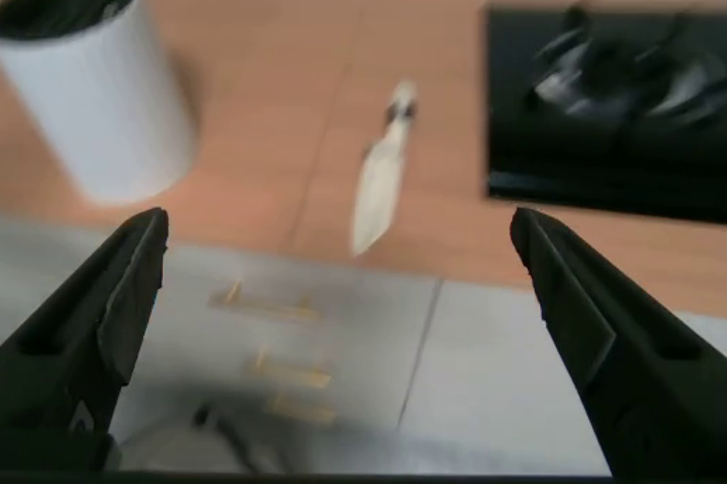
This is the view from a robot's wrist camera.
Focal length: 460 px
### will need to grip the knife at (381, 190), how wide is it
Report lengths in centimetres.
4.3 cm, roughly.

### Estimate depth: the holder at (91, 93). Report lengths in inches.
Estimated at 16.5 in.

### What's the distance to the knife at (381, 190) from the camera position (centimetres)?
It's about 47.1 cm away.

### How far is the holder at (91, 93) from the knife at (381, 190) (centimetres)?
Looks like 29.1 cm.

